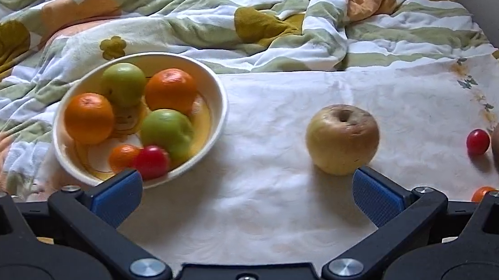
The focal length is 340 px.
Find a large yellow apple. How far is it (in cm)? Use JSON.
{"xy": [342, 139], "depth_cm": 28.0}
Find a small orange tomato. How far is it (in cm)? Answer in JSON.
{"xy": [123, 157], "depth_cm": 28.3}
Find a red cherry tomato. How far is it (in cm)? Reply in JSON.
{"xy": [478, 142], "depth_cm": 31.2}
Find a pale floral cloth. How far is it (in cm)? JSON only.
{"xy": [269, 212], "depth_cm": 28.7}
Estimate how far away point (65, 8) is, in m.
0.790
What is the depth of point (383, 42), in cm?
80.5
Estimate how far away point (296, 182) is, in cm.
30.9
